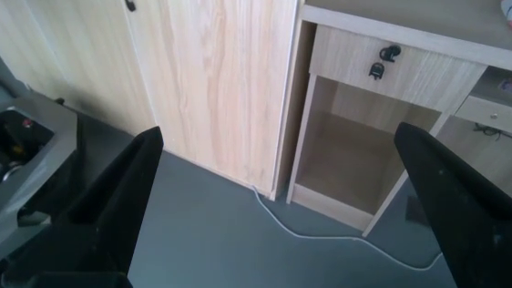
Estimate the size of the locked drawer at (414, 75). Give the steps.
True span ≈ 27.6 cm
Opposite edges: (313, 50), (470, 90)
Span in pixels = √((470 − 313)² + (90 − 50)²) = 162 px
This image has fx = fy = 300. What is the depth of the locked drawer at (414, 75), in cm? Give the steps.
Distance from the camera = focal length × true span ÷ span in pixels = 300 × 27.6 ÷ 162 = 51.1 cm
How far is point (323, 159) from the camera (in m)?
0.983
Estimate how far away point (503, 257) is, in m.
0.076
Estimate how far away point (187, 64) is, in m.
0.727
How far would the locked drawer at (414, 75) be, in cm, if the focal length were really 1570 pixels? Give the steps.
Distance from the camera = focal length × true span ÷ span in pixels = 1570 × 27.6 ÷ 162 = 267.5 cm
